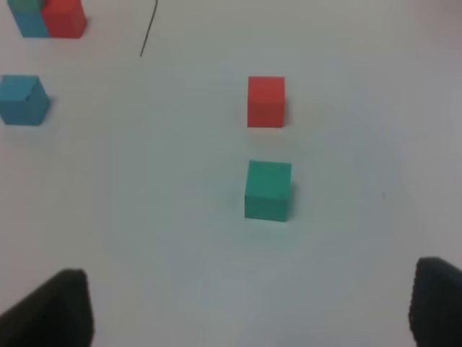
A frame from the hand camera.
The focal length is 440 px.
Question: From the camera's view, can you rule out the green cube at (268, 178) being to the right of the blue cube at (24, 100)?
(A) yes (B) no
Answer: (B) no

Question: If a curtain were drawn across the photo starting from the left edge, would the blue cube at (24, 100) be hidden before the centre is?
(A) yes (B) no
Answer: (A) yes

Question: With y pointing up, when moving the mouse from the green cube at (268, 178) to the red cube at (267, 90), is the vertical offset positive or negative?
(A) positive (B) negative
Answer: (A) positive

